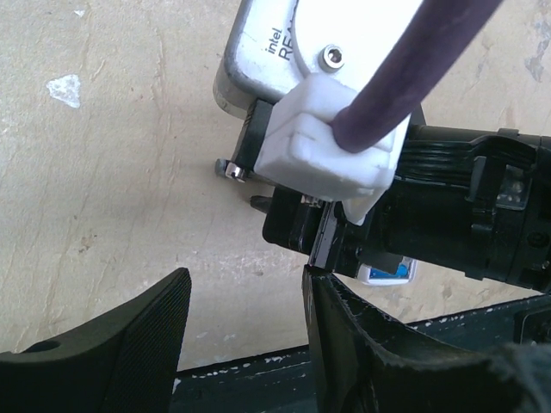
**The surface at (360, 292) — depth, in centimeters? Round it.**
31 cm

